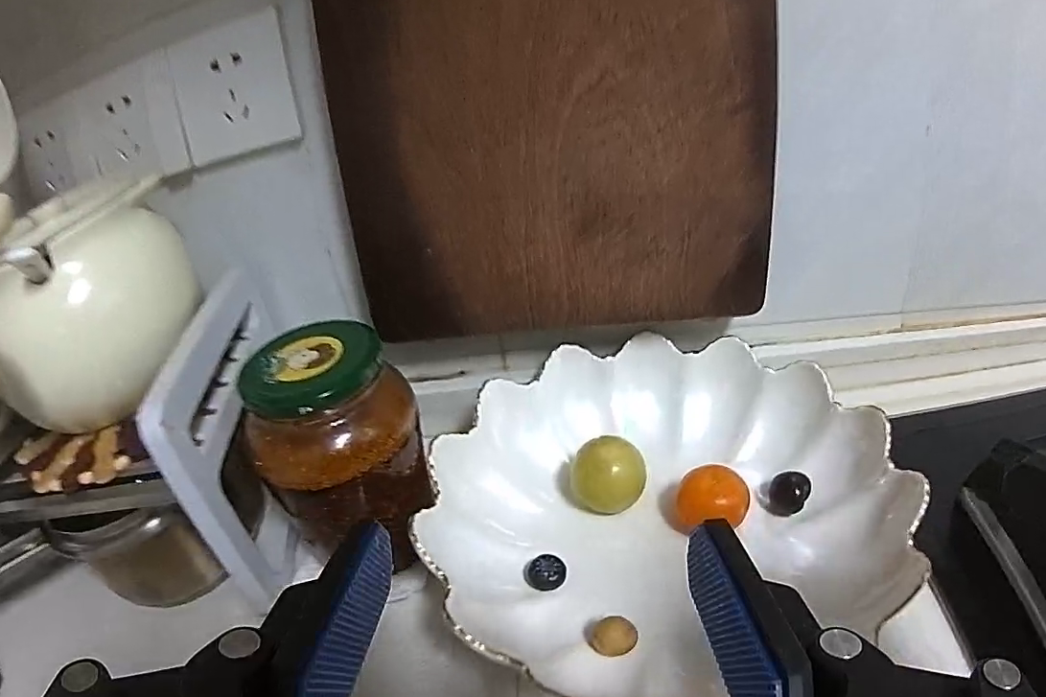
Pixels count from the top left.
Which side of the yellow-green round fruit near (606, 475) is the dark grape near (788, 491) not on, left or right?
left

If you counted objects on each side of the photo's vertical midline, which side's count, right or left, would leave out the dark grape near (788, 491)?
left

